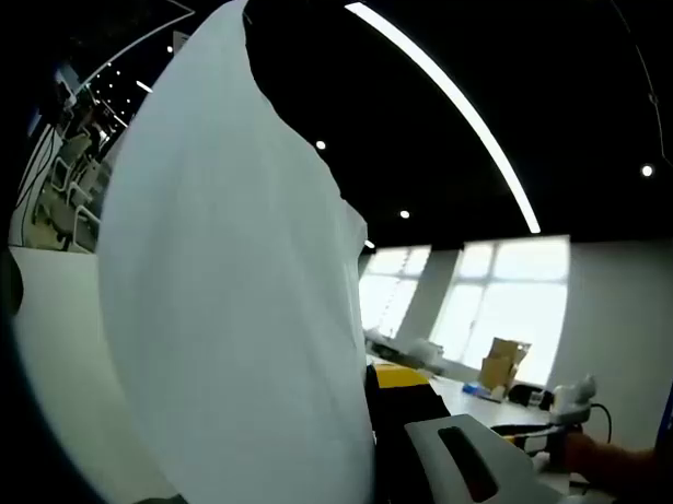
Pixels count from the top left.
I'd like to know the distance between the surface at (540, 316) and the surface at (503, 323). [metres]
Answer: 0.463 metres
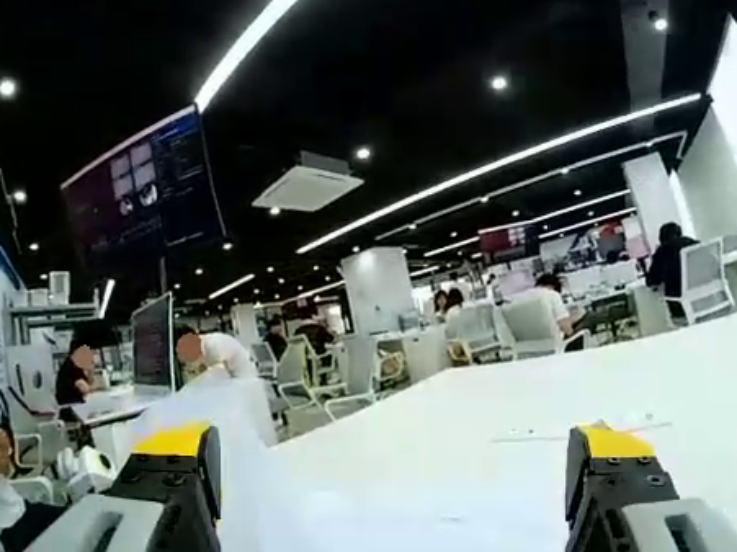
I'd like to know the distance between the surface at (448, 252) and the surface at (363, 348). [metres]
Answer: 3.473 metres
